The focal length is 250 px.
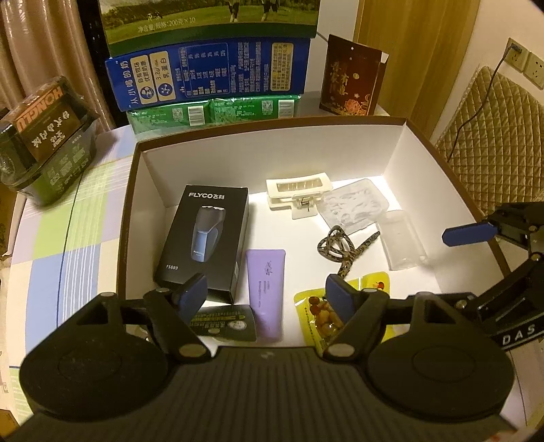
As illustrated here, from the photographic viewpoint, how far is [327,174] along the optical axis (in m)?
0.355

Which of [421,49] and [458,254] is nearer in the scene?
[458,254]

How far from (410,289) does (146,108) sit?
44.8 cm

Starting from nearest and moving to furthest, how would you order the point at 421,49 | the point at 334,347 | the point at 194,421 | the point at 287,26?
1. the point at 194,421
2. the point at 334,347
3. the point at 287,26
4. the point at 421,49

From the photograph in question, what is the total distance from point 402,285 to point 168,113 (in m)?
0.403

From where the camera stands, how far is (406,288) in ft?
0.909

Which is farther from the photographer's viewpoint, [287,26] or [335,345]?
[287,26]

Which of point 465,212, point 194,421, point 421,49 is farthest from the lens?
point 421,49

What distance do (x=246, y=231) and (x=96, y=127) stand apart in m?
0.353

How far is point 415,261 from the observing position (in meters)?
0.296

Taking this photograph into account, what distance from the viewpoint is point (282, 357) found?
5.8 cm

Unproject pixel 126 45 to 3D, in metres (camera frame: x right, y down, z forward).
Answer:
(-0.185, -0.224, 0.238)

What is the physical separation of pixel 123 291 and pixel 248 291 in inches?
5.43

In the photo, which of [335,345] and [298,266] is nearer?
[335,345]

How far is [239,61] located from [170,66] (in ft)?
0.307

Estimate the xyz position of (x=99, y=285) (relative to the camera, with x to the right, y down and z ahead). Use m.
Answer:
(-0.217, 0.090, 0.267)

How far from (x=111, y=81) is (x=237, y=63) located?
0.184 meters

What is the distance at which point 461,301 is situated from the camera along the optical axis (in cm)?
7.4

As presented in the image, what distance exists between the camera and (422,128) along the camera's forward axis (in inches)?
31.31

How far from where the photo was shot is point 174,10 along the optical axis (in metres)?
0.214

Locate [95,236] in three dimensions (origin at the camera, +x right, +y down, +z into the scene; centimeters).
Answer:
(-25.1, 2.9, 30.7)

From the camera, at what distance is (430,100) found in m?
0.685

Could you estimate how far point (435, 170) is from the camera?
26.2 cm
